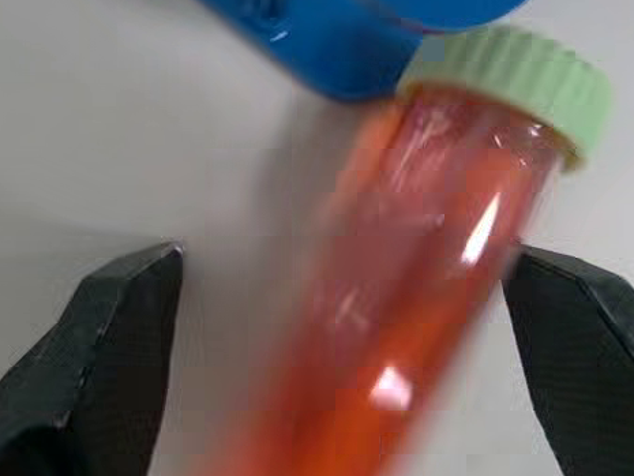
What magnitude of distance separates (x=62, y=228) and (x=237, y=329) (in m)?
0.038

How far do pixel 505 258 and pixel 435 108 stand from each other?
0.098ft

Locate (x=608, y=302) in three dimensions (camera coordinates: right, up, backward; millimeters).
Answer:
(39, -9, -75)

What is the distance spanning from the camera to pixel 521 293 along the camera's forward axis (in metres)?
0.098

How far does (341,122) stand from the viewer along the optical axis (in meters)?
0.109

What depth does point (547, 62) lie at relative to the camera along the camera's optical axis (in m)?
0.086

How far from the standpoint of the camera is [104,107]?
9.9 centimetres

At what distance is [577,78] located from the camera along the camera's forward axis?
0.289 ft

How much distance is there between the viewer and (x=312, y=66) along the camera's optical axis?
0.107 metres

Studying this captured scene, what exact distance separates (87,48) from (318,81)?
0.045 meters

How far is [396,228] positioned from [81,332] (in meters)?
0.054

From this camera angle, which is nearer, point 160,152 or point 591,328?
point 591,328

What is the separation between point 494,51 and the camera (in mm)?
86

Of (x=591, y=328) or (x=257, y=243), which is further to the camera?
(x=257, y=243)

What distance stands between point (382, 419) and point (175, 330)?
0.040 m

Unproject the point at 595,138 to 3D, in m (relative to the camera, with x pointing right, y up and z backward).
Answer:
(0.048, 0.017, -0.094)

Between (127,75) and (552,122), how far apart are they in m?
0.076

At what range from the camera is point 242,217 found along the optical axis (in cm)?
10.5

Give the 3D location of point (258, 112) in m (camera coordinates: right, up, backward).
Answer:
(-0.012, 0.025, -0.105)

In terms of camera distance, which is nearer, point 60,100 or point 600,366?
point 600,366

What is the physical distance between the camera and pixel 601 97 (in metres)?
0.093
